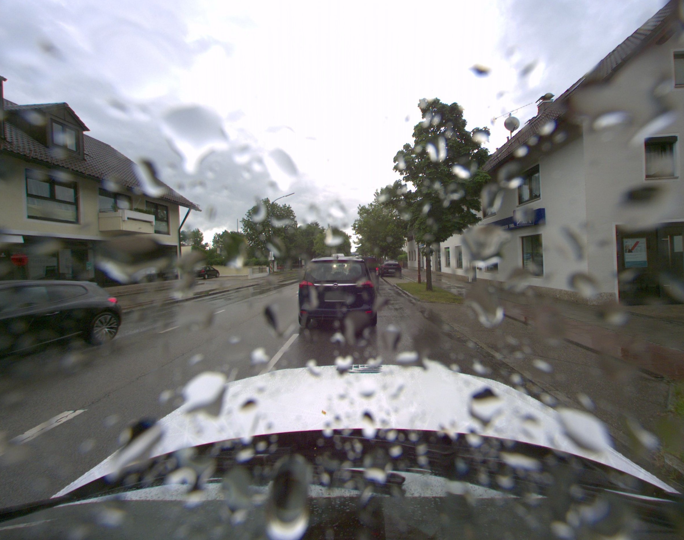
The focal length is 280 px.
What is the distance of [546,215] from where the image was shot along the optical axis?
942 cm

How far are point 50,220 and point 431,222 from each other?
17.9 meters

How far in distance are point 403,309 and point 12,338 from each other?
800cm

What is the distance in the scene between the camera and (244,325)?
6786 mm

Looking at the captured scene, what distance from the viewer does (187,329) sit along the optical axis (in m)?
6.85

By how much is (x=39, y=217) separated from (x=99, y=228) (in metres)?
2.67

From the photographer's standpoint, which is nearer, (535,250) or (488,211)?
(535,250)

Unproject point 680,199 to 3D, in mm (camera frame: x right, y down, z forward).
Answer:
(9666, -1985, 7387)

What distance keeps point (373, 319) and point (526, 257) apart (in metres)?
9.05

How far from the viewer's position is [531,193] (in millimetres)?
10307

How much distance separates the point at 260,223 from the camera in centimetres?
4037

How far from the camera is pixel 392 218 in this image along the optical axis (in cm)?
3789

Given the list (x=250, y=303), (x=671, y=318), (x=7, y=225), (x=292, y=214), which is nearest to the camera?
(x=671, y=318)

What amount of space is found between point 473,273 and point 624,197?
32.1 ft

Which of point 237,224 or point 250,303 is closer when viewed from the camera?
point 250,303

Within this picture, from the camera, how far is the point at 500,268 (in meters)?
13.1

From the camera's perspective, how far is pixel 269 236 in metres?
39.6

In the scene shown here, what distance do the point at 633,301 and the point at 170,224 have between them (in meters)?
25.9

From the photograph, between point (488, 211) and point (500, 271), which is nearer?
point (500, 271)

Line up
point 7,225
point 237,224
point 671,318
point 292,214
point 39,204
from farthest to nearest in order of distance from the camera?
point 292,214 → point 237,224 → point 39,204 → point 7,225 → point 671,318

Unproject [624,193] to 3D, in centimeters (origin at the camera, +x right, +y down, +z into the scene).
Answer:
(812, -216, 751)

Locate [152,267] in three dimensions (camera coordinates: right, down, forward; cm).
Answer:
(-1467, -23, 2257)

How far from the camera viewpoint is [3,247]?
39.6ft
